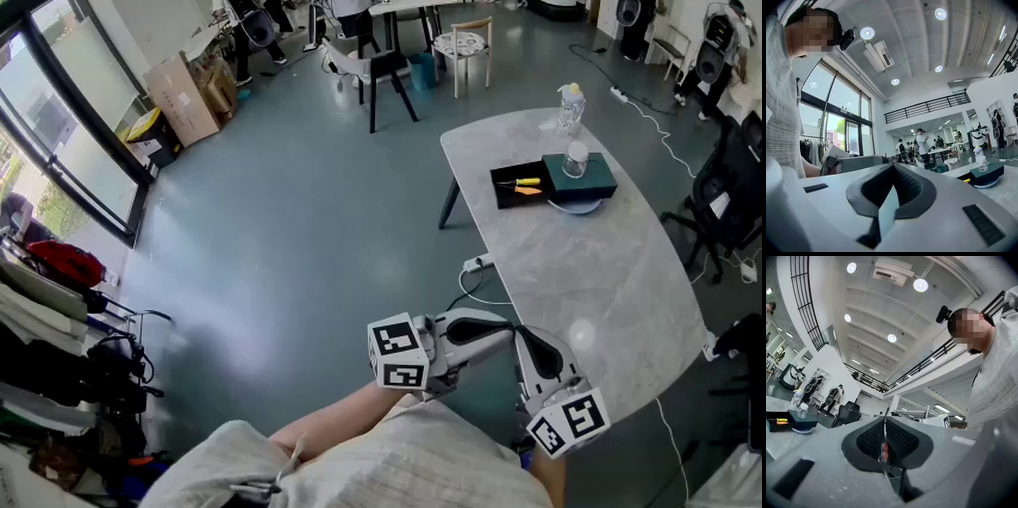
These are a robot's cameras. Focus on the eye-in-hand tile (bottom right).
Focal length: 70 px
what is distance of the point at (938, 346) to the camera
Roughly 2.581 meters.
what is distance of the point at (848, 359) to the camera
Roughly 7.793 meters.
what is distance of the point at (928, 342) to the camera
Roughly 3.445 meters.
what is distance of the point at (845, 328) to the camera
Roughly 4.780 meters.
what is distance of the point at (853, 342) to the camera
Roughly 6.002 meters.
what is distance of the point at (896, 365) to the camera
Roughly 6.694 meters.
